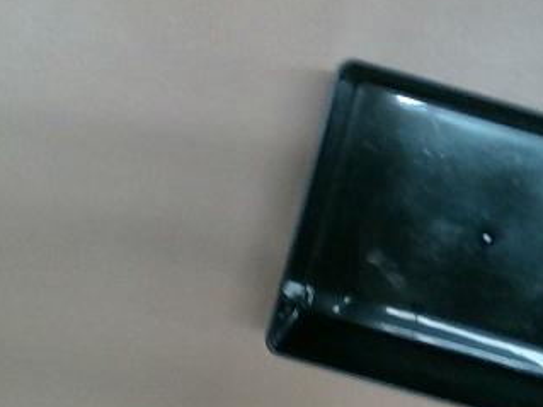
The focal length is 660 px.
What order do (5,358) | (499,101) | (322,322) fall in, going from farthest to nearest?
(5,358)
(322,322)
(499,101)

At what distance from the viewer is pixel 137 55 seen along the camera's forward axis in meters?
0.630

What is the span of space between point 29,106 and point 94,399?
0.957 feet

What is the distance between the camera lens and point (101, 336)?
677mm

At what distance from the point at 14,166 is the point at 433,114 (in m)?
0.398

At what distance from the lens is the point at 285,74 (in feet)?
1.977

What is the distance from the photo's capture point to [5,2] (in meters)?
0.650

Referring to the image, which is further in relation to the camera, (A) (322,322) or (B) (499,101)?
(A) (322,322)

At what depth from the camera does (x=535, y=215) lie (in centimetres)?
56.9

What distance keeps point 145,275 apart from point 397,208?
250mm

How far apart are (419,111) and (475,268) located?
0.501ft

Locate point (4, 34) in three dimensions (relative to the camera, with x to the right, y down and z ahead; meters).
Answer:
(-0.244, -0.156, 0.654)

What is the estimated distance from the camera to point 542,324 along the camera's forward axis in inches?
22.83

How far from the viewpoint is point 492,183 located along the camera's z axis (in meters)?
0.573

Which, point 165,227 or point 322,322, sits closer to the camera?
point 322,322

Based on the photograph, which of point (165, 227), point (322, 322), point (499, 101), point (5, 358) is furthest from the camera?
point (5, 358)

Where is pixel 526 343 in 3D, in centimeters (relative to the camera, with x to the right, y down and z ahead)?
(23.7, 13.1, 58.5)

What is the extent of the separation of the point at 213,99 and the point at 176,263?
0.159m

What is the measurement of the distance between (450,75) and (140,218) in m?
0.318

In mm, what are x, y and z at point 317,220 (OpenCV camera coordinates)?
(43, 16, 608)

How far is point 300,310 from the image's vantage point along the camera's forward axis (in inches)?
24.30

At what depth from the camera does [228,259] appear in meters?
0.638
